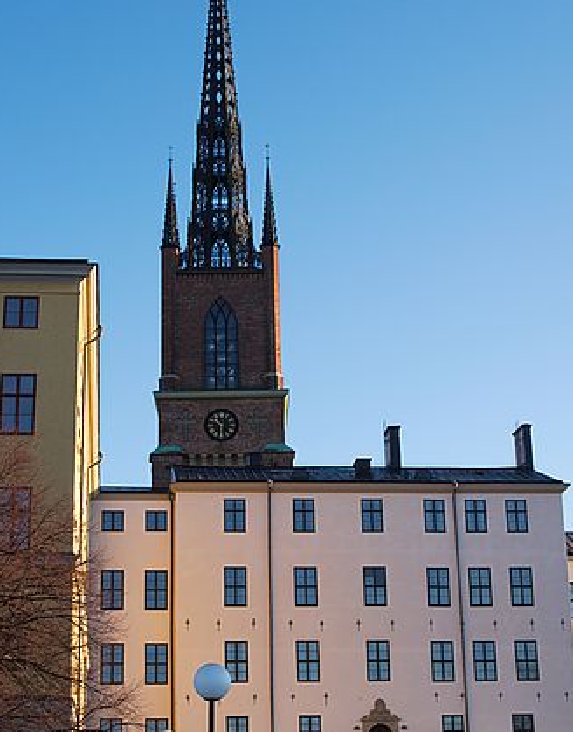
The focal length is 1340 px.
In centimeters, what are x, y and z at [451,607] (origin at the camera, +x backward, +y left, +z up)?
(-6344, -783, -1144)

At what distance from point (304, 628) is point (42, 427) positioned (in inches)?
838

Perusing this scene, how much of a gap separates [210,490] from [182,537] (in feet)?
8.46

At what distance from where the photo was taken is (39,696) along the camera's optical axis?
32.0m

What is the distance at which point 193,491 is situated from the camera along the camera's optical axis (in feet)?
209

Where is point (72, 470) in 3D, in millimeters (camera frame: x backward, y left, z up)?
(-45604, 7248, -3552)

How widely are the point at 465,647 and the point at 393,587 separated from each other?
433 centimetres

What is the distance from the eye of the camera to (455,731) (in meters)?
62.0

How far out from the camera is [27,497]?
44.4m

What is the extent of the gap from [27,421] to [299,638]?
70.7ft

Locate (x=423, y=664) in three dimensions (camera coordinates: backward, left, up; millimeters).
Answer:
(-62459, -6402, -13947)

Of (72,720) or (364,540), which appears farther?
(364,540)

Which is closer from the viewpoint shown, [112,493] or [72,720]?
[72,720]

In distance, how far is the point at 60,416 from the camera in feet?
151

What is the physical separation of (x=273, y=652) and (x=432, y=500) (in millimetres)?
10692

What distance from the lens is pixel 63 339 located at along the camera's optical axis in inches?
1840

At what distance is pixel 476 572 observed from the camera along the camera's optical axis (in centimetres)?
6402

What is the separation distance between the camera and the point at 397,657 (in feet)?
205

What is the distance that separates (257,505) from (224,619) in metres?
5.56

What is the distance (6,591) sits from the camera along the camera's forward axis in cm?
3034

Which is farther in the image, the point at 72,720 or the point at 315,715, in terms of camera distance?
the point at 315,715
